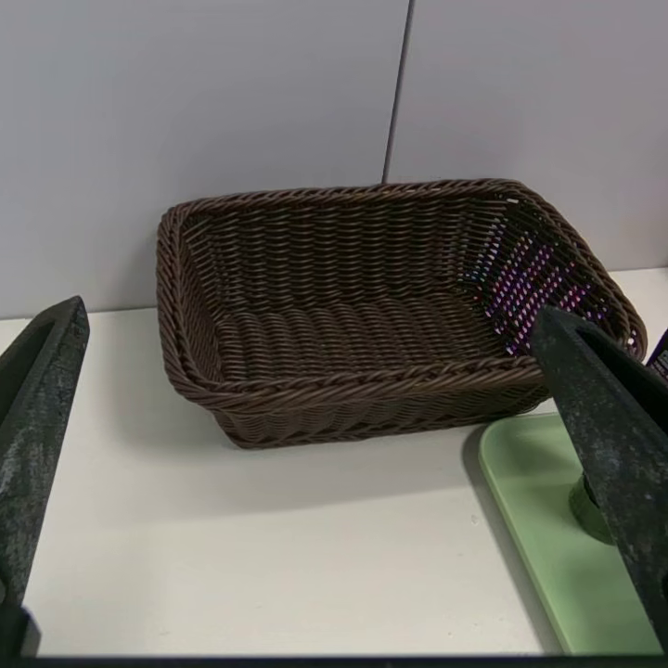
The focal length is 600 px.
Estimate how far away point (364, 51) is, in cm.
39.8
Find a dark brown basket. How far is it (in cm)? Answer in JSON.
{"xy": [355, 295], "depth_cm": 51.4}
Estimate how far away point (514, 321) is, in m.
0.47
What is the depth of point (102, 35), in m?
0.37
